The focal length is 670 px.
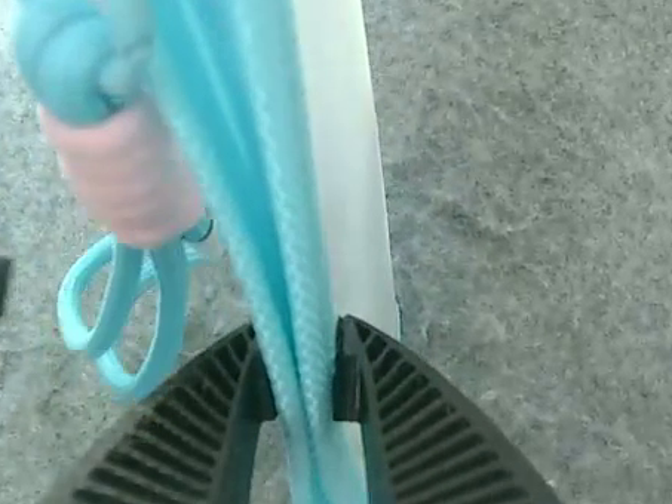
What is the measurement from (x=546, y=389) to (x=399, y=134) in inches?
4.54

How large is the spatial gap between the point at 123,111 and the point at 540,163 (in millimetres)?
201

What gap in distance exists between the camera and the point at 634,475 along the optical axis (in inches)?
9.58

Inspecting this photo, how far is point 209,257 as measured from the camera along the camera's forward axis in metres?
0.255

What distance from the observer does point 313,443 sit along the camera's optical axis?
0.424ft

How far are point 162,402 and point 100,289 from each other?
15.7cm

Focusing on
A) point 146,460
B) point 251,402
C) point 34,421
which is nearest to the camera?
point 146,460

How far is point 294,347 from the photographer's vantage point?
12.4 cm

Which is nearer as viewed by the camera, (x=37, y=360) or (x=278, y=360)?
(x=278, y=360)

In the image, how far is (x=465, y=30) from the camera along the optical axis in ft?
0.940

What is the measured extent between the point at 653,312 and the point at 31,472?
0.768ft

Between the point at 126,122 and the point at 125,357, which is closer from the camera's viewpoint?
the point at 126,122

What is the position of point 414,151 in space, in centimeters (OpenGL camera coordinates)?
(3.2, 4.1, -27.1)

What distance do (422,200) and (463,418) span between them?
170 millimetres

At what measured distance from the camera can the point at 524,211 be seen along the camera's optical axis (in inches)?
10.51

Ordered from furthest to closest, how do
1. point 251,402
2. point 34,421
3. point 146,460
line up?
point 34,421 → point 251,402 → point 146,460

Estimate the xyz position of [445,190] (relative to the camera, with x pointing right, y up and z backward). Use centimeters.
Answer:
(4.4, 2.5, -26.7)

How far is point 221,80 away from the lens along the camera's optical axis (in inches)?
4.09

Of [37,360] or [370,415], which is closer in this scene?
[370,415]

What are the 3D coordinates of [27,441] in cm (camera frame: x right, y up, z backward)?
(-10.6, -6.5, -23.7)

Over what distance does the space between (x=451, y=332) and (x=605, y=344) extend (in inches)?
2.36

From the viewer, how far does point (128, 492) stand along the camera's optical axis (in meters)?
0.089

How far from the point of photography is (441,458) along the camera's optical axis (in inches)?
3.77
